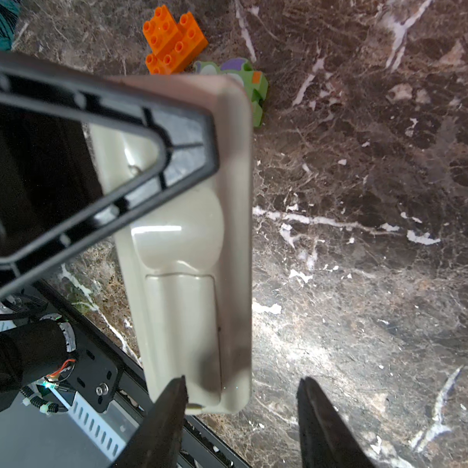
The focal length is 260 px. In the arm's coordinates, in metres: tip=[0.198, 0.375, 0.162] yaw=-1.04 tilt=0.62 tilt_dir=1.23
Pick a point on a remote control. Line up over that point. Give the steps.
Remote control: pixel (184, 259)
Going straight down, the gripper lands at: (254, 371)
Offset right in the image ≈ -0.013 m
Offset up in the image ≈ 0.046 m
Image right, in the arm's axes = (cos(yaw), sin(yaw)) = (cos(-1.04), sin(-1.04)) = (0.506, -0.862)
Image up, in the arm's axes = (-sin(yaw), cos(yaw)) = (0.862, 0.506)
Move = offset right × image right + offset up × image up = -0.013 × (0.506, -0.862) + 0.046 × (0.862, 0.506) = (0.033, 0.034) m
Goal = tip + move = (0.198, 0.375) + (0.033, 0.034) = (0.231, 0.409) m
Distance to move = √(0.033² + 0.034²) = 0.047 m
Lined up already (within 0.02 m)? 0.047 ≥ 0.02, so no
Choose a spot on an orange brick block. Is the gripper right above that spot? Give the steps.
Orange brick block: pixel (174, 40)
Going straight down, the gripper lands at: (254, 371)
Offset right in the image ≈ -0.119 m
Offset up in the image ≈ 0.230 m
Image right, in the arm's axes = (cos(yaw), sin(yaw)) = (cos(-1.04), sin(-1.04)) = (0.506, -0.862)
Image up, in the arm's axes = (-sin(yaw), cos(yaw)) = (0.862, 0.506)
Move = offset right × image right + offset up × image up = -0.119 × (0.506, -0.862) + 0.230 × (0.862, 0.506) = (0.138, 0.219) m
Goal = tip + move = (0.198, 0.375) + (0.138, 0.219) = (0.336, 0.594) m
Distance to move = √(0.138² + 0.219²) = 0.259 m
Lined up (within 0.02 m)? 0.259 ≥ 0.02, so no
